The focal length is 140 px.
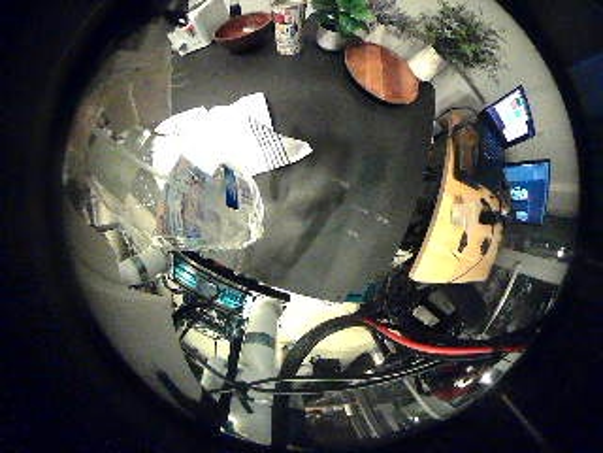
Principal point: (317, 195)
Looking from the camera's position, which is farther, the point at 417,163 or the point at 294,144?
the point at 417,163

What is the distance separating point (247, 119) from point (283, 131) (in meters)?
0.09

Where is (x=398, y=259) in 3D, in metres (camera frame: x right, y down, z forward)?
(0.790, 0.681, 1.231)

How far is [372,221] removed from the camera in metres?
0.36

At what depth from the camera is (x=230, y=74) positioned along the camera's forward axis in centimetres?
29.0

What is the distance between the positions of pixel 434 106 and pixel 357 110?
0.37 meters

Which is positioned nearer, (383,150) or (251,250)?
(251,250)

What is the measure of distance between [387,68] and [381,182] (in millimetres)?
368

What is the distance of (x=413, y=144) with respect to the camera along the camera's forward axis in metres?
0.38

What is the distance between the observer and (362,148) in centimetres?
35.3

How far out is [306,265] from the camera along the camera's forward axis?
1.104ft

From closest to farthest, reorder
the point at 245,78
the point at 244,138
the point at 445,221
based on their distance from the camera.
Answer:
the point at 244,138
the point at 245,78
the point at 445,221

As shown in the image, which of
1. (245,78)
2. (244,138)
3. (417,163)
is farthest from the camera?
(417,163)

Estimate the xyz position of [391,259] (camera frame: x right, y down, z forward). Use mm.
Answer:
(213, 203, 374)

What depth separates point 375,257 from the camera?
366 millimetres

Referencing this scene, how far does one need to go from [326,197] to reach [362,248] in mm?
171

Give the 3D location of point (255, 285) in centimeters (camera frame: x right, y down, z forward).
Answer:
(-23.4, 33.9, 42.3)

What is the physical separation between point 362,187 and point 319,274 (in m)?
0.26

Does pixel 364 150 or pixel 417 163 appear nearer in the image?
pixel 364 150

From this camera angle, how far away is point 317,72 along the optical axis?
0.33 m

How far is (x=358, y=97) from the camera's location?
0.35 m

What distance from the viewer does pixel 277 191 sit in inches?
12.73

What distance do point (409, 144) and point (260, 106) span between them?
1.400ft
